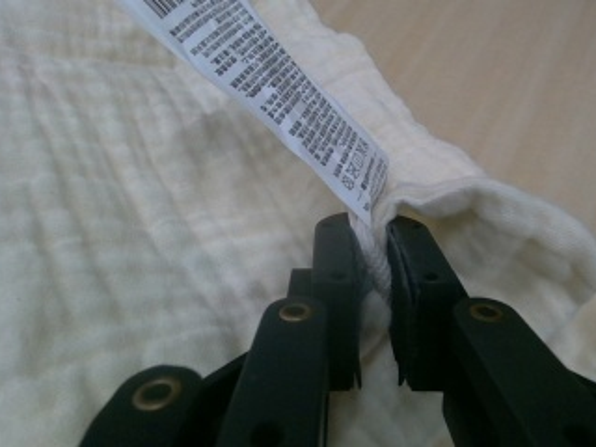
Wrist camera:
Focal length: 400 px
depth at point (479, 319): 65 mm
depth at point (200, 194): 107 mm
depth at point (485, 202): 97 mm
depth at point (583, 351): 84 mm
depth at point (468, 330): 63 mm
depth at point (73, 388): 83 mm
